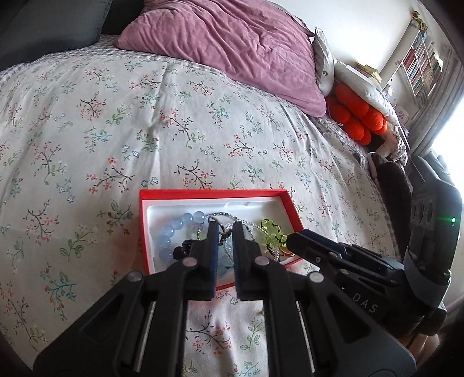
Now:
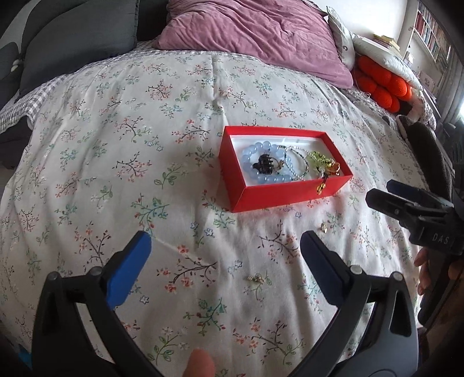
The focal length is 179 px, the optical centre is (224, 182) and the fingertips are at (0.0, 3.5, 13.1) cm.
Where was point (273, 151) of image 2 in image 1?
[207, 226]
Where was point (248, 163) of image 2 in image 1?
[167, 249]
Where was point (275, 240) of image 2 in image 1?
[202, 332]
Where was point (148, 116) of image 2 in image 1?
[68, 144]
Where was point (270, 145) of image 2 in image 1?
[203, 216]
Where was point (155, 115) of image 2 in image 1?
[76, 144]
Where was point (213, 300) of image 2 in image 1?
out of view
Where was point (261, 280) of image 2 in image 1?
[185, 370]
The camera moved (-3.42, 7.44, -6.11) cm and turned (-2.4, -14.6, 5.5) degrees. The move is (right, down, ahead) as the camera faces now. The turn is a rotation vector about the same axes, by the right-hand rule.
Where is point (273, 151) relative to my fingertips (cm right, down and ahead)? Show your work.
Same point in image 1: (207, 226)
Lens distortion: small
With the camera's turn undone = (207, 226) rotated by (2.4, 14.6, -5.5) degrees = (257, 218)
Disparity in y = 218 - 151 = 67 px
Pixels from centre = 218 - 182 = 36 px
Depth = (focal length · move down - pixels from centre · move ahead) / disparity = (179 · 7.44 - 36 · (-6.11)) / 67 = (1331.76 - (-219.96)) / 67 = 1551.72 / 67 = 23.2 cm
Right of the camera ≈ 6.6 cm
Down from the camera ≈ -4.2 cm
Offset = (right, down, depth) - fingertips = (6.6, -4.2, 23.2) - (0.0, 3.5, 13.1) = (6.6, -7.7, 10.1) cm
Is that point where the fingertips would close? no
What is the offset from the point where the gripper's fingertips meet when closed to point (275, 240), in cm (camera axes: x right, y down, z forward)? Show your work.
Same point in image 1: (202, 332)
Lens distortion: too large to triangulate
Estimated depth ≈ 19.6 cm
Right of the camera ≈ 6.1 cm
Down from the camera ≈ 6.9 cm
Offset = (right, down, depth) - fingertips = (6.1, 6.9, 19.6) - (0.0, 3.5, 13.1) = (6.1, 3.4, 6.5) cm
Is that point where the fingertips would close? no
